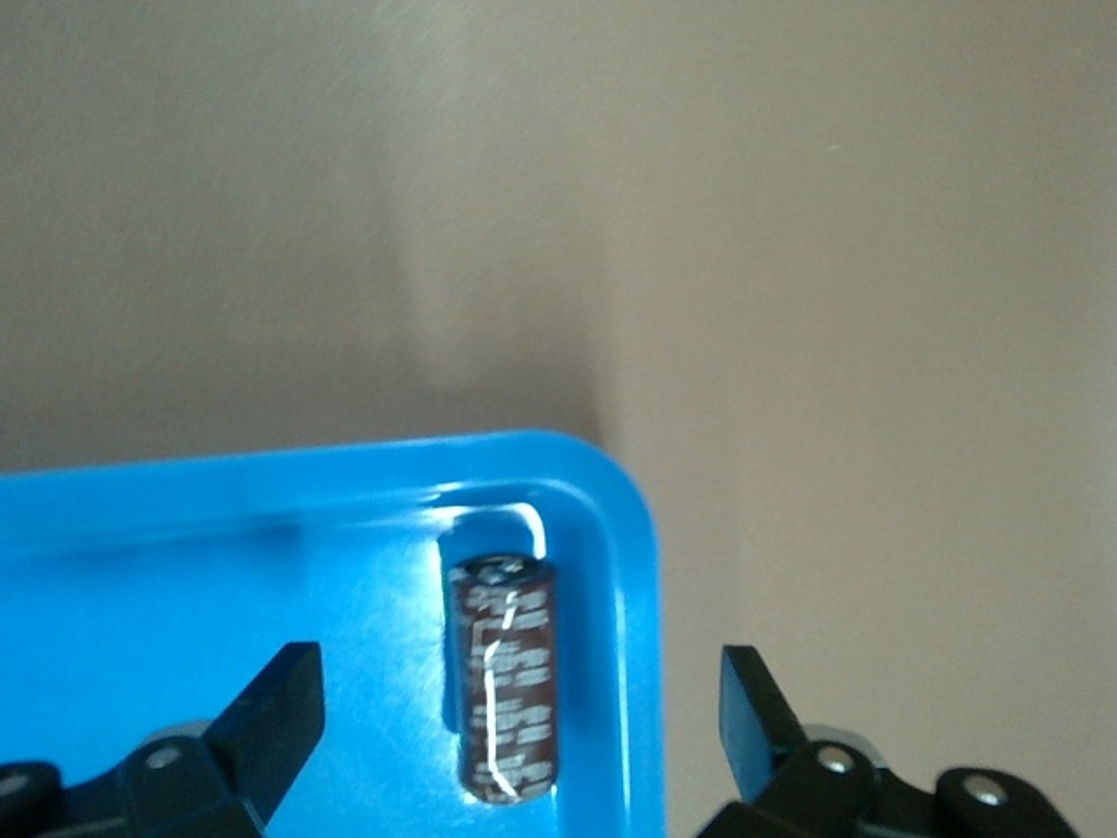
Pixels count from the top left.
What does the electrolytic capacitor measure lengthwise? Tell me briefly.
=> I make the electrolytic capacitor about 6.7 cm.
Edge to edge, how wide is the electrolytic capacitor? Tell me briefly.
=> 2.6 cm or so.
